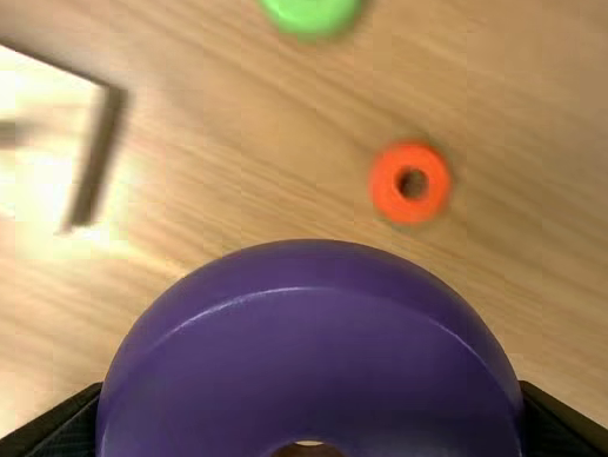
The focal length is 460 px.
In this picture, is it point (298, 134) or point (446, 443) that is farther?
point (298, 134)

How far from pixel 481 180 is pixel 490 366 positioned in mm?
207

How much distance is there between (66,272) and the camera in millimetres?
272

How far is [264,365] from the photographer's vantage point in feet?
0.224

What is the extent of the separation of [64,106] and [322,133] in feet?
0.444

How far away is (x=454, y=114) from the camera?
0.825 feet

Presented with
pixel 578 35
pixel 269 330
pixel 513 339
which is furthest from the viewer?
pixel 513 339

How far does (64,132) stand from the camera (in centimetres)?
23.9

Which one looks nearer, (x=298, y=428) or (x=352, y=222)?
(x=298, y=428)

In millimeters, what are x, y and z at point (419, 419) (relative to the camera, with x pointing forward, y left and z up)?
(71, -18, -30)

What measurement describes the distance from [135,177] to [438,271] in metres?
0.183

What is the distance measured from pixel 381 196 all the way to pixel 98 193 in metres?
0.160

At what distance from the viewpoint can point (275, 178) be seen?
26.0 cm

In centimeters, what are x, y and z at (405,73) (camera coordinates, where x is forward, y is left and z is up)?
(24.7, -5.4, 8.3)

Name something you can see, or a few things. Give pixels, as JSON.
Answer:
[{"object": "purple ring", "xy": [316, 359]}]

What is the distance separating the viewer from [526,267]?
0.269m

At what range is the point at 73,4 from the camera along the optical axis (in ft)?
0.796

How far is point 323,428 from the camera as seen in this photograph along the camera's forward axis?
0.071 m
